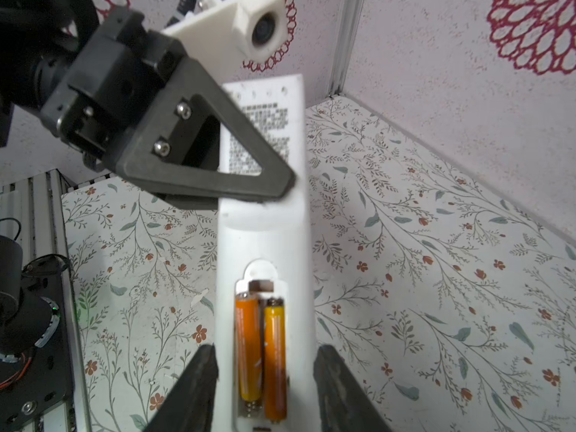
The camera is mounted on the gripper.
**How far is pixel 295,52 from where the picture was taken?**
Around 0.650 meters.

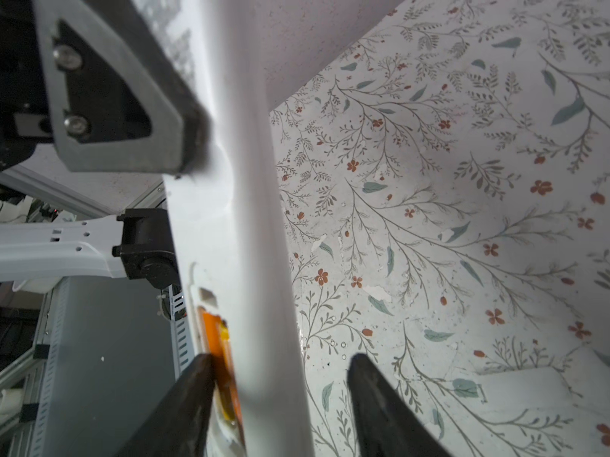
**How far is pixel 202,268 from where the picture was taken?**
Around 0.081 meters.

